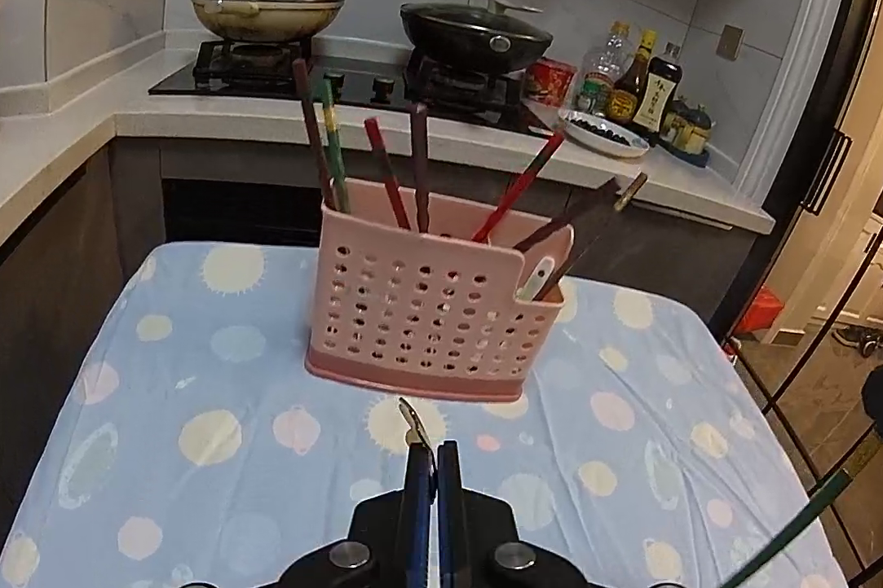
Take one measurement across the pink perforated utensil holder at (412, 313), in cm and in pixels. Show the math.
Physical size ≈ 17.8 cm
Edges: (316, 275), (556, 318)
Size in the image = √((556 − 316)² + (318 − 275)²) = 244 px
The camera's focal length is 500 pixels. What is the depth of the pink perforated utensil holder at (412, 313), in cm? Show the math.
Depth = focal length × physical size / size in the image = 500 × 17.8 / 244 = 36.5 cm
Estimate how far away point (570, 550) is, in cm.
31.5
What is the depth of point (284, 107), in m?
0.74
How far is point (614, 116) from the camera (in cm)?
113.8
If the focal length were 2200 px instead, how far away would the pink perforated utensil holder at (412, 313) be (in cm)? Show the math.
Depth = focal length × physical size / size in the image = 2200 × 17.8 / 244 = 160.5 cm
